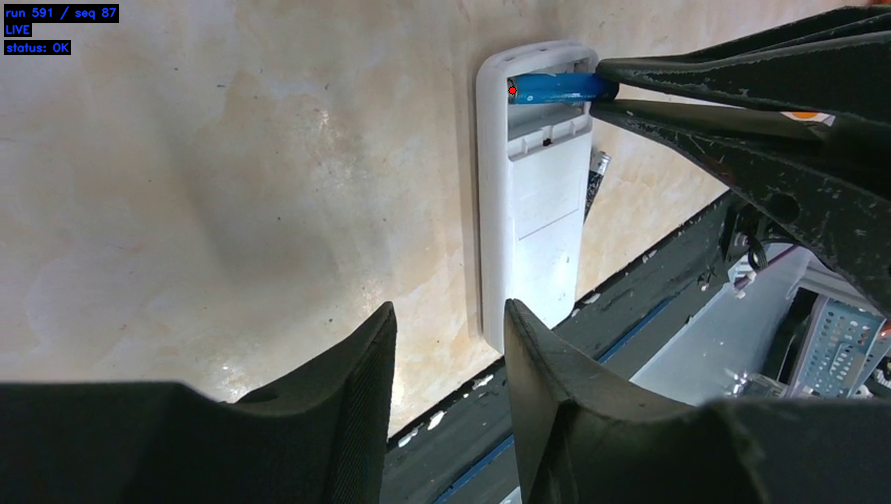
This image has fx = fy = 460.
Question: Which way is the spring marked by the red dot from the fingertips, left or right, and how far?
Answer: Right: 0.8 inches

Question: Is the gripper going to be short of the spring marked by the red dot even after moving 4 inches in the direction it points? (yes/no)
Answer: No

